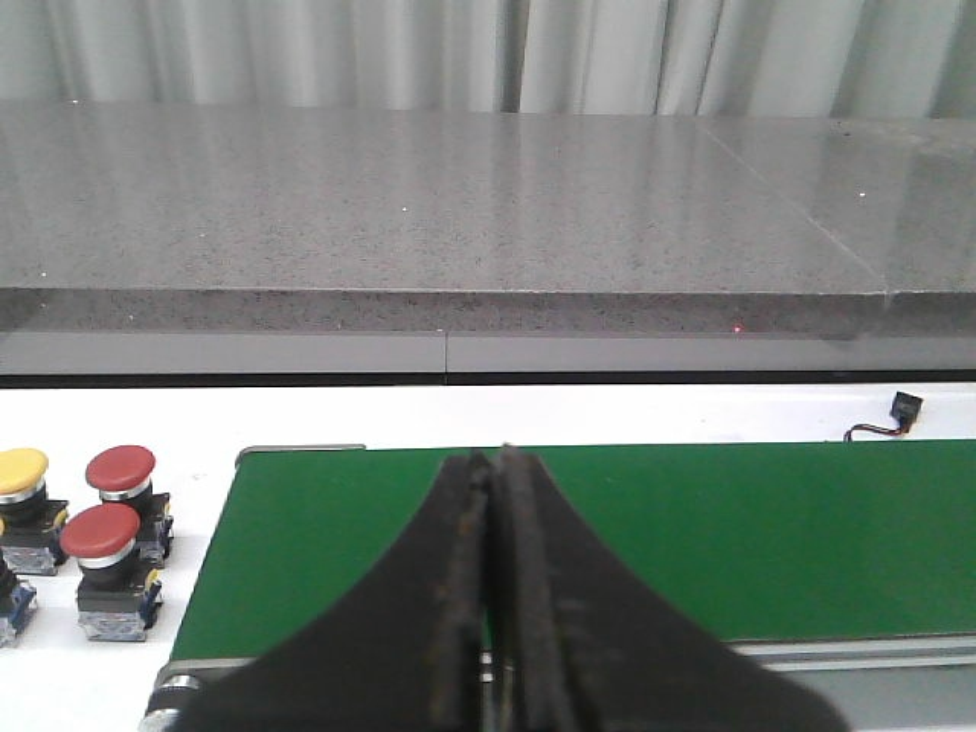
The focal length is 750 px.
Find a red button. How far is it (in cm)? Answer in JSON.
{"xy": [124, 465], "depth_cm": 44.7}
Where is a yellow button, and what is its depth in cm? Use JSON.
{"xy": [25, 464], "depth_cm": 44.5}
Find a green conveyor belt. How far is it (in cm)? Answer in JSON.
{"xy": [828, 540], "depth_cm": 41.4}
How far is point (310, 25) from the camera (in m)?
1.089
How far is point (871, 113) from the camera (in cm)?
124.8
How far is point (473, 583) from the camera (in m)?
0.080
